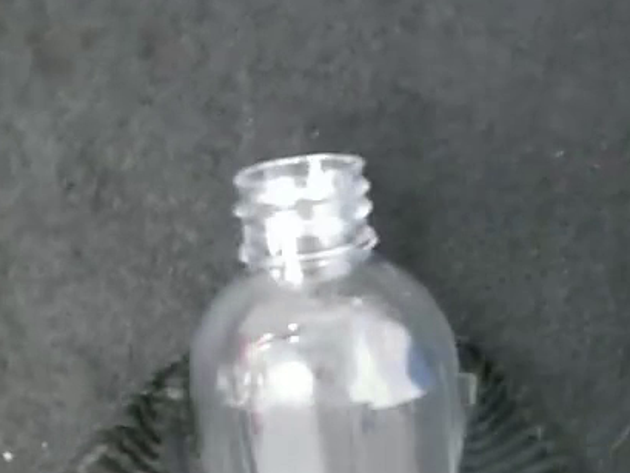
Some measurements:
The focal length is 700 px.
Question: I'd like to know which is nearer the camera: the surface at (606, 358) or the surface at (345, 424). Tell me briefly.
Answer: The surface at (345, 424), by the look of it.

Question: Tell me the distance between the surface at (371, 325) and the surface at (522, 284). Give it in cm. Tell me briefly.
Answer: Looks like 3.6 centimetres.

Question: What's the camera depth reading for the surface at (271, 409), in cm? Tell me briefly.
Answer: Roughly 10.9 centimetres from the viewpoint.

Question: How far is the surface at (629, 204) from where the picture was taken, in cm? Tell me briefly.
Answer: Estimated at 12.5 centimetres.

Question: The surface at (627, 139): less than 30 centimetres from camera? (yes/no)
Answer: Yes.

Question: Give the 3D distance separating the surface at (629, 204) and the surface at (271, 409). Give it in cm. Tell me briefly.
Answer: Best guess: 7.4 centimetres.

